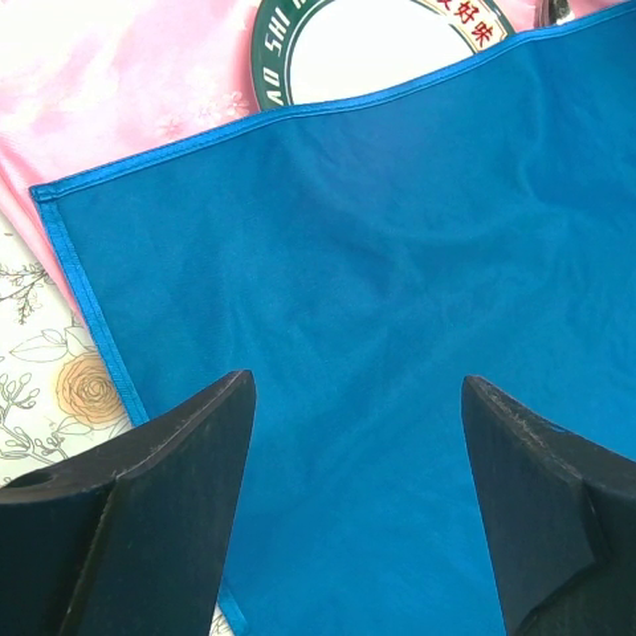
fingertip-to-cloth @ x=372, y=251 distance:
18.2 centimetres.
the floral table cover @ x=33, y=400 side-to-side offset from the fingertips:
Left by 16.4 centimetres.
camera-to-floral table cover distance:
26.0 centimetres.
